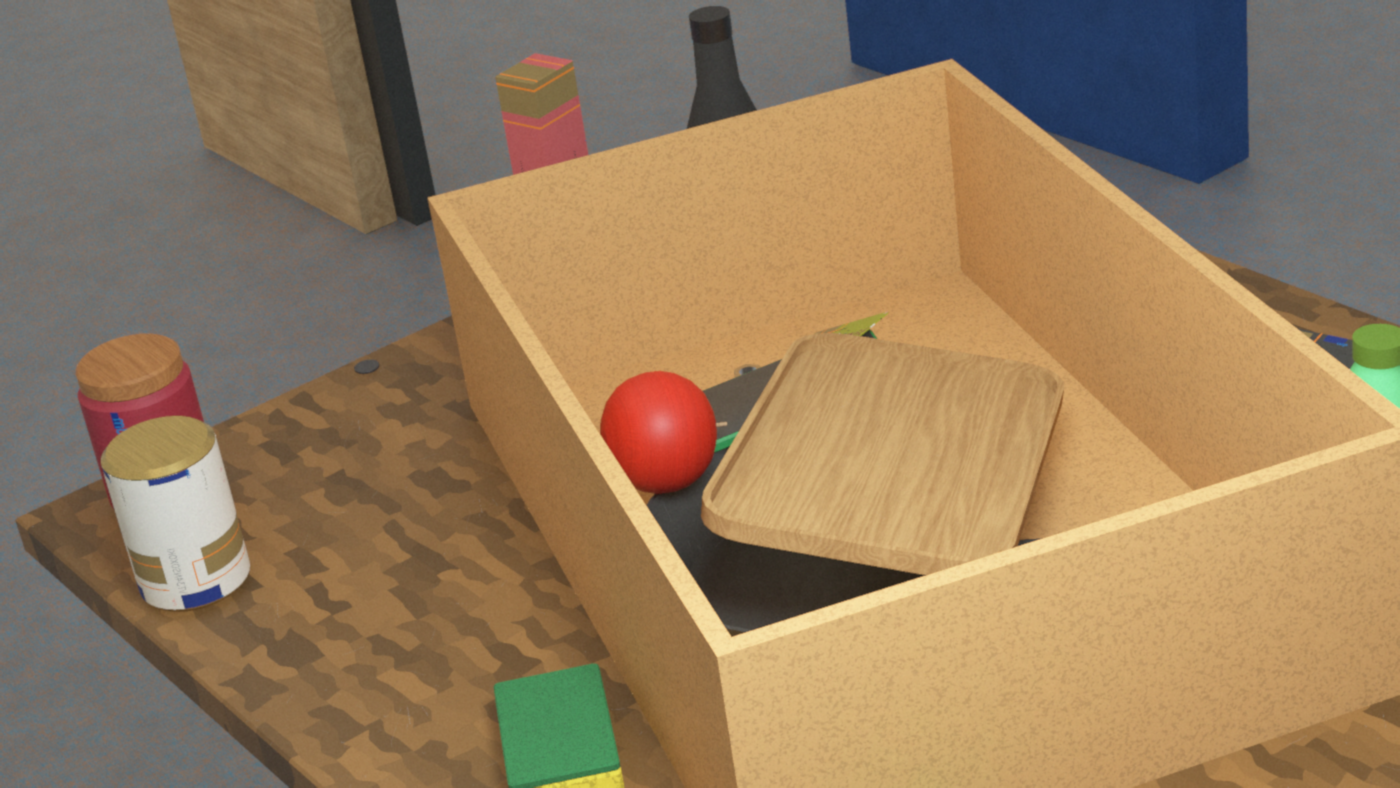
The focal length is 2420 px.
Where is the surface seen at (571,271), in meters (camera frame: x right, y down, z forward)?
(-0.092, -0.088, 1.731)

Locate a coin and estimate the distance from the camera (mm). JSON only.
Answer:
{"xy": [366, 366], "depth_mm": 1834}

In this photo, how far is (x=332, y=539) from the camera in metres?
1.634

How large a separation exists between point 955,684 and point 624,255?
0.589 metres

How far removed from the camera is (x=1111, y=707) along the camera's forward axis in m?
1.283

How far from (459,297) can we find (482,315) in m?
0.081

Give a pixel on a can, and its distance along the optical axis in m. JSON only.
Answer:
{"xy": [176, 513], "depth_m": 1.540}

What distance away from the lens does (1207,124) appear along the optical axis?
3.605 metres

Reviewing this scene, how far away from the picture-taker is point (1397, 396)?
1381mm

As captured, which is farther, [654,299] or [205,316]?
[205,316]

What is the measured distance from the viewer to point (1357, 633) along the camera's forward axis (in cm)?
132.0

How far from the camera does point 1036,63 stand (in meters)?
3.822

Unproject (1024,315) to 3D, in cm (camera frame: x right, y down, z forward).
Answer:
(23.4, -5.7, 174.3)

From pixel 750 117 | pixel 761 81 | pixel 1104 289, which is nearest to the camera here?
pixel 1104 289

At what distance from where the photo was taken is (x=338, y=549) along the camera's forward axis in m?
1.623

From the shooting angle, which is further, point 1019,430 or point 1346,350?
point 1346,350

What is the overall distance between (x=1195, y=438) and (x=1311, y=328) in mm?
234

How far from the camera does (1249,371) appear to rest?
4.669 ft

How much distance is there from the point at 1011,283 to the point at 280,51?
2.314 m
